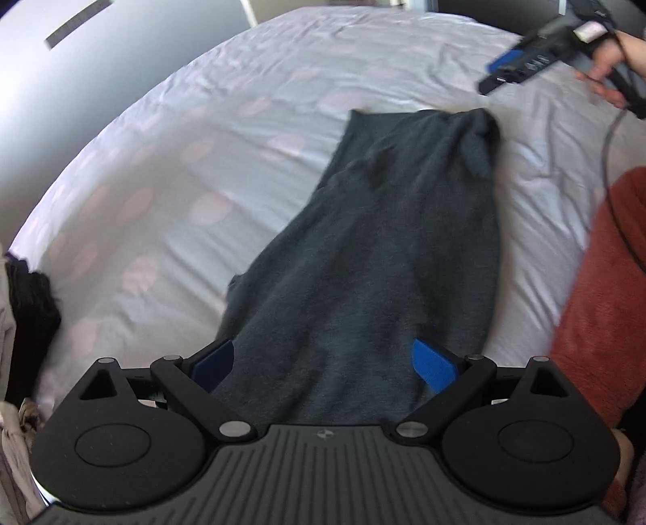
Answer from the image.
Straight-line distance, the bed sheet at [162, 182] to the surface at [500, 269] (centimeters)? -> 55.0 centimeters
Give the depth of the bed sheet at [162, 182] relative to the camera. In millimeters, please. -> 482 millimeters
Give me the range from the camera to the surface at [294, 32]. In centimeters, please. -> 77.7 centimeters
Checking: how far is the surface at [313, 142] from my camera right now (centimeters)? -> 44.1 centimeters
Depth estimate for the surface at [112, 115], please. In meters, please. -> 1.271 meters
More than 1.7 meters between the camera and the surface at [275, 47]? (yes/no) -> no
